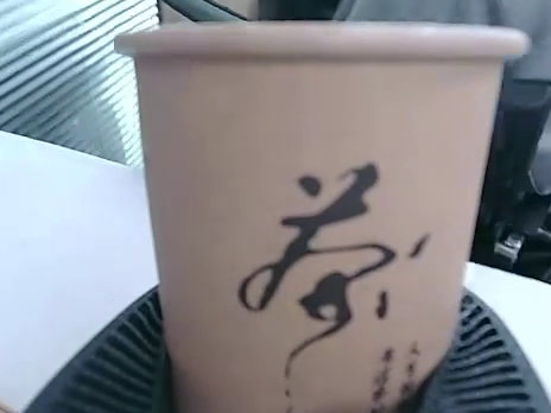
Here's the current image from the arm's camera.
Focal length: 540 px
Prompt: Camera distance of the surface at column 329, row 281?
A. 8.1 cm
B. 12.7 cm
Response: A. 8.1 cm

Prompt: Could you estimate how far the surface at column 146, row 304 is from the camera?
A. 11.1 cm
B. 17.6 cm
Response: A. 11.1 cm

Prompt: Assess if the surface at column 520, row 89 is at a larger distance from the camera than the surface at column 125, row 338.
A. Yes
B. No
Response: A. Yes

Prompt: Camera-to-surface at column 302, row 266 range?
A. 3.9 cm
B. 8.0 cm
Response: B. 8.0 cm

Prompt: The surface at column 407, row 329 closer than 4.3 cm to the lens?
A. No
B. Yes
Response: A. No

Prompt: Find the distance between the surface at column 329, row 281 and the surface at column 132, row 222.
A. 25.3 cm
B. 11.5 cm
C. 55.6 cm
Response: C. 55.6 cm

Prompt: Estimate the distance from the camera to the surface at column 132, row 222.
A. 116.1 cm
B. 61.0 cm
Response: B. 61.0 cm

